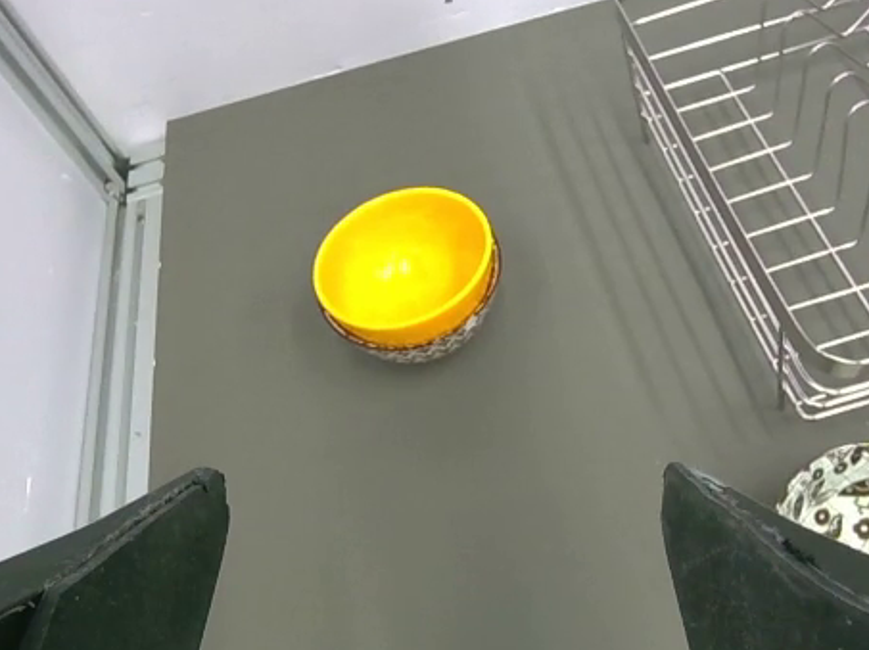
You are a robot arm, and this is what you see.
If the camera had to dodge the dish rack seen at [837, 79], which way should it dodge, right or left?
left
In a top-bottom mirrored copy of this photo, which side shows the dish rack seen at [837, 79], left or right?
right
